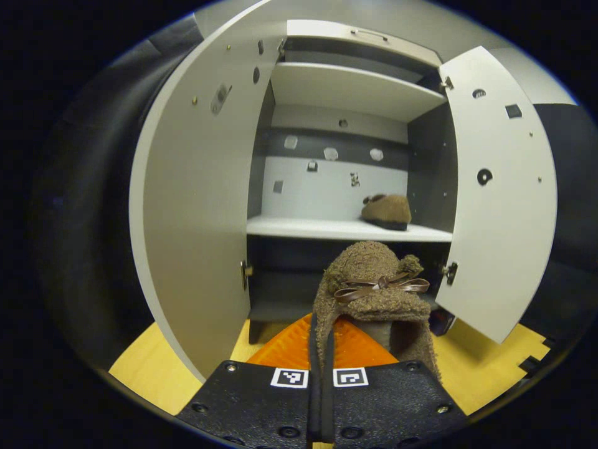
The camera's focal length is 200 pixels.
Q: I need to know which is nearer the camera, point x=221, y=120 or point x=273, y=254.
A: I'd say point x=221, y=120.
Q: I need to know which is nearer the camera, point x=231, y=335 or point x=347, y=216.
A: I'd say point x=231, y=335.
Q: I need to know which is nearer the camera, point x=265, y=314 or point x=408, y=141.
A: I'd say point x=265, y=314.
